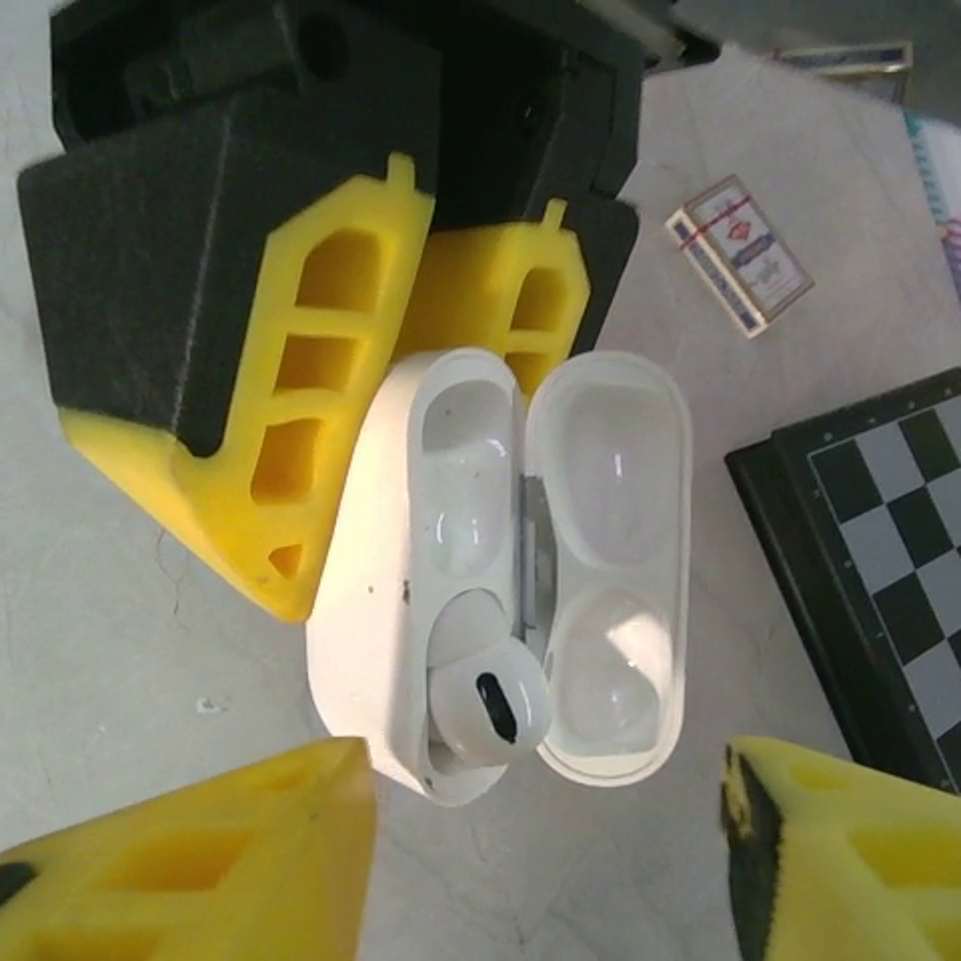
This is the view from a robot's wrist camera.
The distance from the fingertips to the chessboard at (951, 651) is 15.9 inches.
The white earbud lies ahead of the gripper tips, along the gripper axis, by 0.3 inches.
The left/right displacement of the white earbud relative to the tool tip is 0.3 inches to the left.
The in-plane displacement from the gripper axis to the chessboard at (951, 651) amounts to 8.8 inches to the right and 7.7 inches down.
